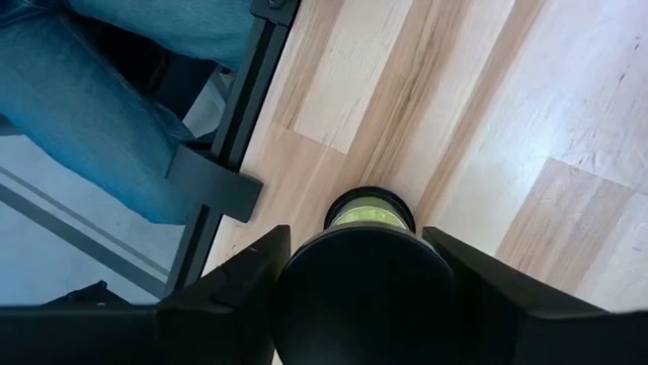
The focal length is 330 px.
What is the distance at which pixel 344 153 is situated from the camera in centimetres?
17.2

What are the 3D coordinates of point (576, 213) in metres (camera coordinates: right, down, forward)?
(0.114, 0.013, 0.149)

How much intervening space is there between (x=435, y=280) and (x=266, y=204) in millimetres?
129

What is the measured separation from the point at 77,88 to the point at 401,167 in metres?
0.489

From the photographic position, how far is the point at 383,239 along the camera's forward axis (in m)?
0.072

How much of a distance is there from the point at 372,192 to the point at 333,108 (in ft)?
0.155

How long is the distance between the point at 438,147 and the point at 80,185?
150.4cm

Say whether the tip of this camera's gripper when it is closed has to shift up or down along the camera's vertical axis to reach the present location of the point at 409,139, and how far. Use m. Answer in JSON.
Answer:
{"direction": "up", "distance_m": 0.041}

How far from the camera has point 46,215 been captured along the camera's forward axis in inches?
52.89

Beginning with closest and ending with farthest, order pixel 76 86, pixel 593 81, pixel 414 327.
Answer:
pixel 414 327
pixel 593 81
pixel 76 86

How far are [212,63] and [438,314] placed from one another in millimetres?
555

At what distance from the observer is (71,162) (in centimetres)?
47.8

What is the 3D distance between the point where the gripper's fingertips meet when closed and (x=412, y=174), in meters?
0.069

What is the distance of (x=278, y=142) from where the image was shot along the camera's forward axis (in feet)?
0.593

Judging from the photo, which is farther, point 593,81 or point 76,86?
point 76,86

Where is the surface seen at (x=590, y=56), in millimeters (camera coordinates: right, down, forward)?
(114, -56, 141)

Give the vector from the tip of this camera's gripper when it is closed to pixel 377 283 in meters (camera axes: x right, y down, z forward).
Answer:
(0.001, 0.003, -0.037)

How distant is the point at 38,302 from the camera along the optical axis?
140.3cm

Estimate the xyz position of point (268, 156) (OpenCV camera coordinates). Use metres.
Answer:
(-0.031, -0.016, 0.183)

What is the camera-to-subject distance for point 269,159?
0.183m

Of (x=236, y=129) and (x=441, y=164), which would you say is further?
(x=236, y=129)

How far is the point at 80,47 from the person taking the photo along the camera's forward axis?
454 millimetres

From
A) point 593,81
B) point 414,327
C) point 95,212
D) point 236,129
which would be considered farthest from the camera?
point 95,212

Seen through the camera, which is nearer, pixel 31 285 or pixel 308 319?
pixel 308 319

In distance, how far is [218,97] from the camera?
2.960ft

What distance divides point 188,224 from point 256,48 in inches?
4.37

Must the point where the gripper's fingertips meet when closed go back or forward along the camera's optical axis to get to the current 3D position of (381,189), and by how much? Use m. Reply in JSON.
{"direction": "forward", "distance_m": 0.058}
